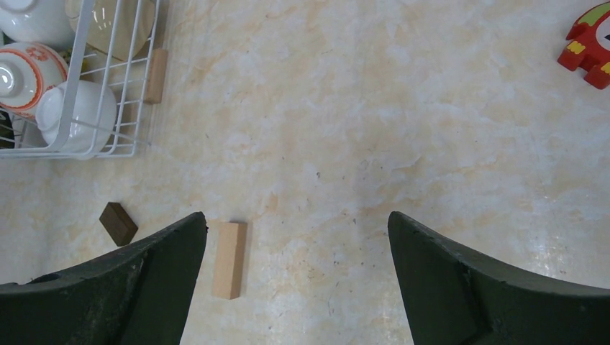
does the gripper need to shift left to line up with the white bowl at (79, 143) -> yes
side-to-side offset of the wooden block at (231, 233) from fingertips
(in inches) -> left 2.8 inches
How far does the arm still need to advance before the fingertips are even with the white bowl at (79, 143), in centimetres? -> 20.3 centimetres
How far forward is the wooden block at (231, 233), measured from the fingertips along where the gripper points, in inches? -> 3.1 inches
